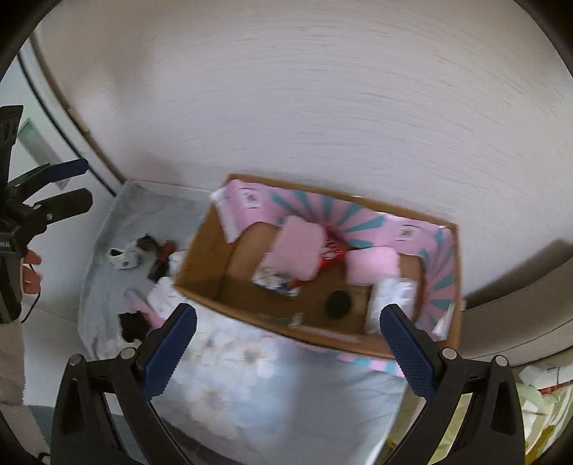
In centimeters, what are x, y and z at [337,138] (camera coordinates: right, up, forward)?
(5.2, 10.4, 20.4)

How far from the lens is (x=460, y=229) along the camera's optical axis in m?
0.226

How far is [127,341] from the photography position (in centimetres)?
24.8

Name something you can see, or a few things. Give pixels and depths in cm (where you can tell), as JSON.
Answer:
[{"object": "red packet", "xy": [332, 248], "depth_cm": 29.3}, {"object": "black round lid", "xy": [338, 304], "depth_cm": 26.8}, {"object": "floral light-blue cloth", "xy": [243, 375], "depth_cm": 23.6}, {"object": "cardboard box", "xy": [211, 272], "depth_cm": 28.6}, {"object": "white ledge", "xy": [49, 333]}]

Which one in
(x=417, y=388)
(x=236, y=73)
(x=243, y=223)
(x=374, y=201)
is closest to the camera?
(x=417, y=388)

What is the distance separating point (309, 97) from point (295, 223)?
0.146m

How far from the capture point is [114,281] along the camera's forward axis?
34.1 centimetres

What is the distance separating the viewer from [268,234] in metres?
0.342

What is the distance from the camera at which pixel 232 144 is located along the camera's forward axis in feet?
0.860

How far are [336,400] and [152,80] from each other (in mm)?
462

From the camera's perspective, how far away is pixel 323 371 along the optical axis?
0.747 feet

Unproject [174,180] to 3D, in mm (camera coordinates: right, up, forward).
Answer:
(-216, 115, 373)

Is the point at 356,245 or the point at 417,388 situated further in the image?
the point at 356,245

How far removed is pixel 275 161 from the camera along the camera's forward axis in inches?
10.40

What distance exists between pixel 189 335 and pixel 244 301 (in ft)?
0.672

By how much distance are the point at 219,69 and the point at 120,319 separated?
37.1cm

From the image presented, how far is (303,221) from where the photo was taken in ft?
0.873

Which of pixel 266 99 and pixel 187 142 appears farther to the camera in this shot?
pixel 187 142
